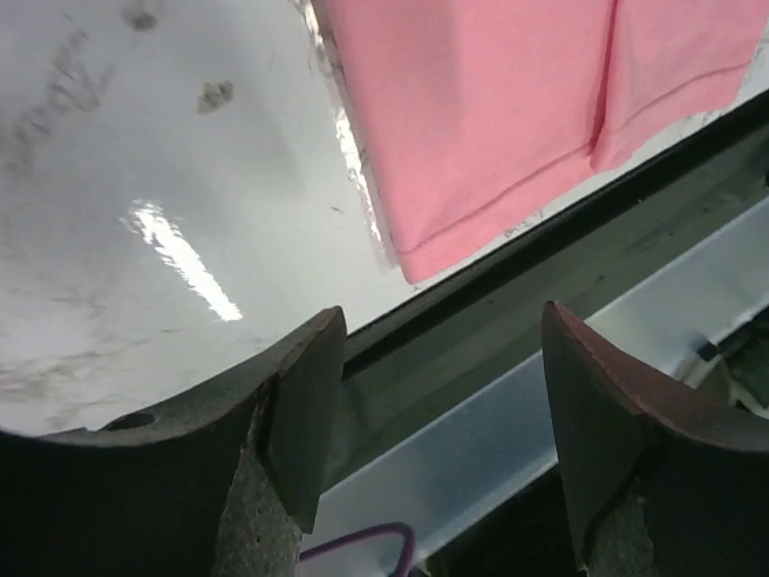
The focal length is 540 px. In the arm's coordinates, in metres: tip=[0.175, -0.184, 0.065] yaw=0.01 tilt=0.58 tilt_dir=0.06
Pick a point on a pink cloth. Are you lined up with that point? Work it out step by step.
Pink cloth: pixel (518, 51)
Going straight down, the gripper lands at: (339, 186)
Error right in the picture: about 0.072 m
Error up in the picture: about 0.028 m
Picture right, in the arm's axes = (cos(yaw), sin(yaw)) = (cos(0.01), sin(0.01)) = (1.000, 0.010)
Picture up, in the arm's axes = (-sin(yaw), cos(yaw)) = (-0.010, 1.000)
Move = error right * picture right + error up * picture up = 0.072 * (1.000, 0.010) + 0.028 * (-0.010, 1.000) = (0.072, 0.029) m
Target = tip + move = (0.175, -0.184) + (0.072, 0.029) = (0.247, -0.155) m
Distance to move = sqrt(0.072^2 + 0.029^2) = 0.078 m
Lined up (within 0.02 m)? 0.078 >= 0.02, so no
